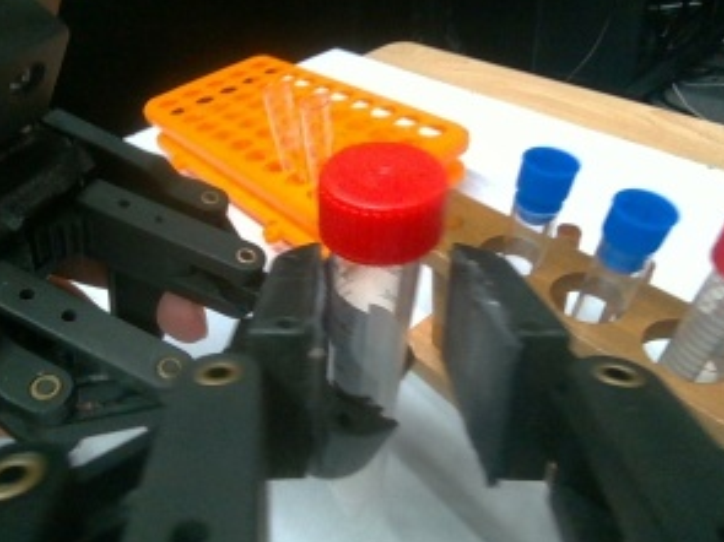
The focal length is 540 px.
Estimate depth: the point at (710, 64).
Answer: Somewhere near 71.0 inches.
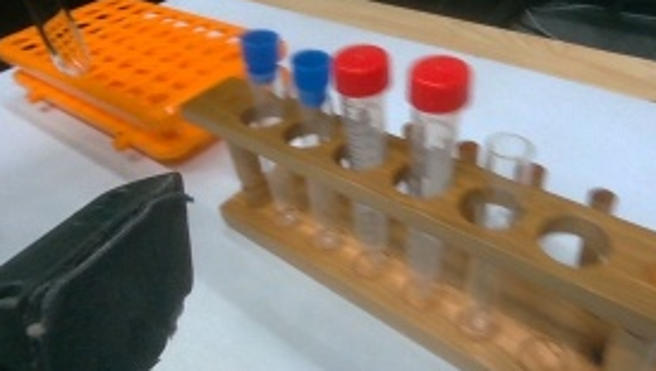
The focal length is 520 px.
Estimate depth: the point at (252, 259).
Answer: Somewhere near 11.7 inches.
